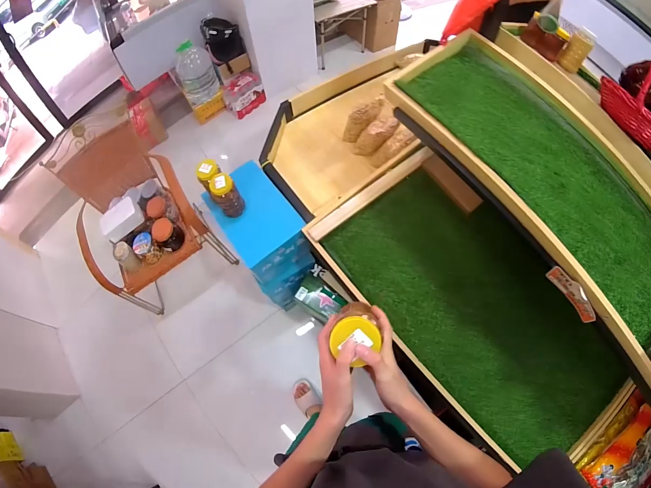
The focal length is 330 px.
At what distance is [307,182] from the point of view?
3.908ft

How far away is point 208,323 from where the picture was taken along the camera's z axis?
1613 mm

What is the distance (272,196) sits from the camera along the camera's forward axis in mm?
1122

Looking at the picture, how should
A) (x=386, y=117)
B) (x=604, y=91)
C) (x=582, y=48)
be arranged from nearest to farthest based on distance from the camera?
(x=604, y=91), (x=582, y=48), (x=386, y=117)

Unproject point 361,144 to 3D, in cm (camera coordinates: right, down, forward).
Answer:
(13.2, -38.1, 122.5)

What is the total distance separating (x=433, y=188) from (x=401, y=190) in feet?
0.346

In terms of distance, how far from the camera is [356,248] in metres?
1.050

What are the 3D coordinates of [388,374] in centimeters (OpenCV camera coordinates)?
(8.3, 18.1, 42.7)

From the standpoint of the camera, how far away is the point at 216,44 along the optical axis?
178.8 cm

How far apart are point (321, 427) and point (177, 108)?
8.163 ft

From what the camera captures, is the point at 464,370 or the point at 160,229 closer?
the point at 464,370

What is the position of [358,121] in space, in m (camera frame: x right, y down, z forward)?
(0.113, -0.445, 1.143)

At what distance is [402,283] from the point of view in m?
0.990

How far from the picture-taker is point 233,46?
73.23 inches

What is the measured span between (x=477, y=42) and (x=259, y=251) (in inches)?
35.34

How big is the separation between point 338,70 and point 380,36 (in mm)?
481

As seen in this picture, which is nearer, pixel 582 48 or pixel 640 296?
pixel 640 296

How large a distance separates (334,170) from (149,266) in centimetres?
87.0

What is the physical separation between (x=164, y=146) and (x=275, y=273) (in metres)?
1.408

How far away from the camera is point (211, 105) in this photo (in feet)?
6.896

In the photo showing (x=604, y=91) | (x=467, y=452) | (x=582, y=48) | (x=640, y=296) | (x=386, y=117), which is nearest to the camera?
(x=467, y=452)

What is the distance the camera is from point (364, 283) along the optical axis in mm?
1012

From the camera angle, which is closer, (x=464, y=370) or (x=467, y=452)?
(x=467, y=452)
